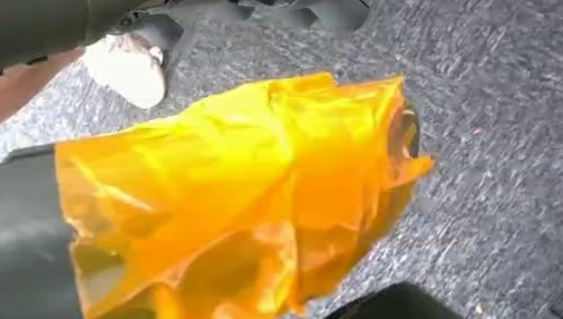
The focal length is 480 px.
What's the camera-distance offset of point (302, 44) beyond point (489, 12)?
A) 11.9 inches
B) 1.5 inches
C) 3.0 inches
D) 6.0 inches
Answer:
D)
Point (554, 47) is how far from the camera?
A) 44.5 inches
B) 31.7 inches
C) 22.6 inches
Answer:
C)
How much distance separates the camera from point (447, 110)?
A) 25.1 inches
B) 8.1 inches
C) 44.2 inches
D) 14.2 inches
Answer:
A)
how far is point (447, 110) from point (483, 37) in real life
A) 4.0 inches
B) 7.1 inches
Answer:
A)
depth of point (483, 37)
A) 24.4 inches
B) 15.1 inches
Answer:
A)
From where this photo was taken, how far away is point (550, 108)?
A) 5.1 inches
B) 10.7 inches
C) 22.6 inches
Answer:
C)
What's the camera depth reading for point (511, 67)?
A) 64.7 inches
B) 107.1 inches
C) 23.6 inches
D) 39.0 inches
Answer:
C)
